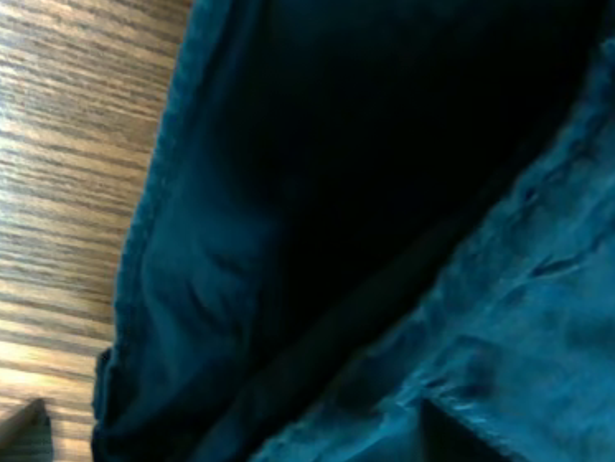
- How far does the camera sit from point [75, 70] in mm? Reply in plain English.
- Roughly 76 millimeters from the viewpoint.
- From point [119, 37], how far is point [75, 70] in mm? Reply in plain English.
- approx 8 millimeters
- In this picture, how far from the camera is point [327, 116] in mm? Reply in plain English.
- Roughly 92 millimeters from the viewpoint.
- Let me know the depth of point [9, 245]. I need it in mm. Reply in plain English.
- About 89 millimeters.
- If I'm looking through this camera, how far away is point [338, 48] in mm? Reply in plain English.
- Its depth is about 86 millimeters.
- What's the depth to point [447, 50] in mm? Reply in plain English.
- Around 92 millimeters.
